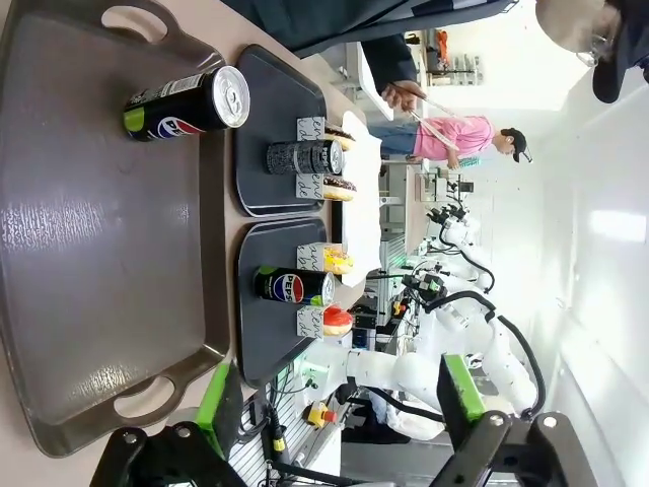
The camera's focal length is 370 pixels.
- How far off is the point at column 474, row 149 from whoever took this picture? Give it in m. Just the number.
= 2.45
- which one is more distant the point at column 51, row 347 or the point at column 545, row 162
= point at column 545, row 162
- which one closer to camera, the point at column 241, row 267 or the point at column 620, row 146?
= point at column 241, row 267
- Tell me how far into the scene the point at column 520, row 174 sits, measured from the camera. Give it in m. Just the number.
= 4.07
